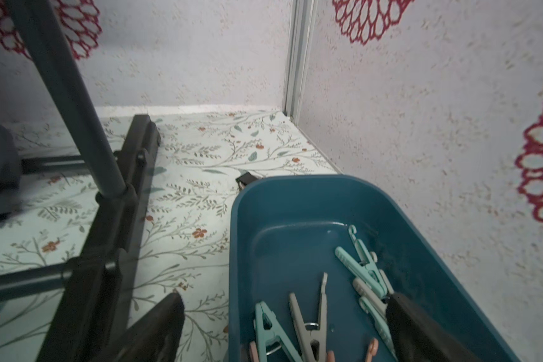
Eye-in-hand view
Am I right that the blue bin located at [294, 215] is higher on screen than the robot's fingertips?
Yes.
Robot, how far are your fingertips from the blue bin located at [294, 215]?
The gap from the gripper tips to the blue bin is around 6.4 inches.
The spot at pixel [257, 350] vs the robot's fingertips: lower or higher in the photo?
The spot at pixel [257, 350] is lower in the photo.
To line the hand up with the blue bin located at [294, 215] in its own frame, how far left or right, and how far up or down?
Aligning the claw with the blue bin located at [294, 215] in gripper coordinates takes 0.3 inches right and 2.2 inches down.
